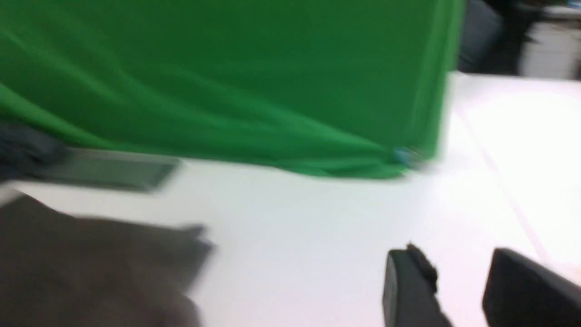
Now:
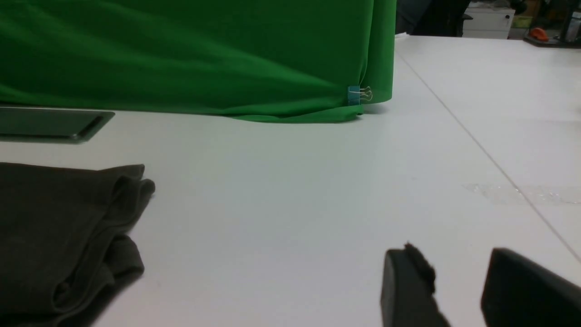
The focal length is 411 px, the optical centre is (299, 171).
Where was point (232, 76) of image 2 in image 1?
[288, 134]
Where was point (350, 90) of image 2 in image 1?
[397, 150]
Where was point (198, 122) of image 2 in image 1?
[255, 175]
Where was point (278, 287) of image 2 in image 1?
out of view
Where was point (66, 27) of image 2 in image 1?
[147, 87]
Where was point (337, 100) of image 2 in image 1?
[384, 159]
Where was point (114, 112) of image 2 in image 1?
[183, 160]
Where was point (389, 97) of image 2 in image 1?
[436, 155]
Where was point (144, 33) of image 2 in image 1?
[213, 95]
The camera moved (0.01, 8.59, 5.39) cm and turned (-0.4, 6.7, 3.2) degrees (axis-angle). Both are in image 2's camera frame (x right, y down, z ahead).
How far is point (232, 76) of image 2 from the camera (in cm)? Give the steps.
Match in image 1: (288, 134)
Lens distortion: small
Corrected for the turn = (288, 134) rotated by (0.4, -6.7, -3.2) degrees = (237, 133)
Shift in y = 133 - 76 = 57 px
Pixels from centre = 133 - 171 = -38 px
Depth = (focal length × move down - pixels from centre × move ahead) / shift = (411 × 8.59 - (-38) × 5.39) / 57 = (3530.49 - (-204.82)) / 57 = 3735.31 / 57 = 65.5 cm
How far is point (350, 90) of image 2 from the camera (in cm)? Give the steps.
Match in image 1: (397, 150)
Lens distortion: small
Corrected for the turn = (397, 150) rotated by (0.4, -6.7, -3.2) degrees = (346, 144)
Shift in y = 144 - 90 = 54 px
Pixels from centre = 144 - 171 = -27 px
Depth = (focal length × move down - pixels from centre × move ahead) / shift = (411 × 8.59 - (-27) × 5.39) / 54 = (3530.49 - (-145.53)) / 54 = 3676.02 / 54 = 68.1 cm
